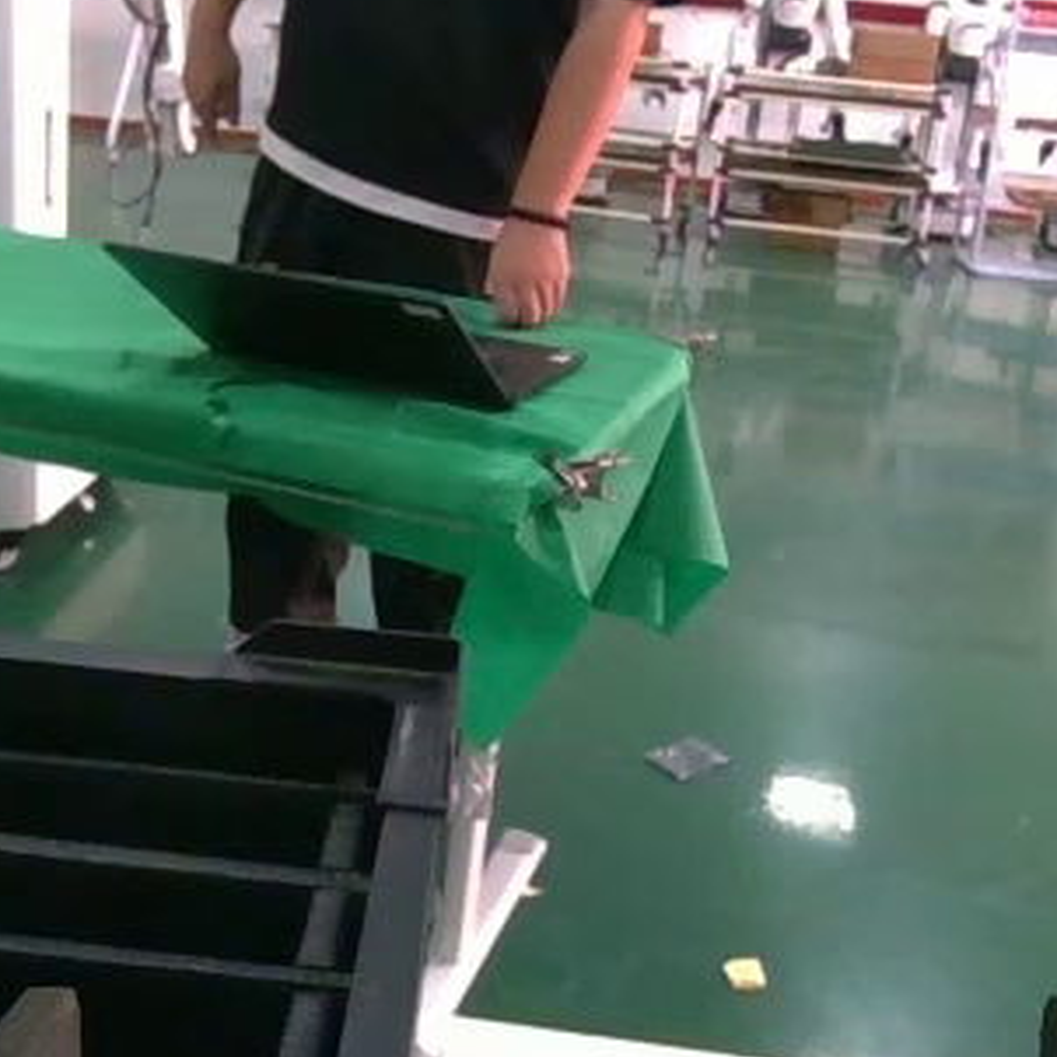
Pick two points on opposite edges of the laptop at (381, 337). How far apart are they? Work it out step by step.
Actual span ≈ 39.4 cm
Edge pixels: (144, 290), (566, 374)
Span in the image = √((566 - 144)² + (374 - 290)²) = 430 px
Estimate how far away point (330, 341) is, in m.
1.160
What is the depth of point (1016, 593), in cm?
278.8
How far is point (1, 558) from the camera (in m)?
2.423
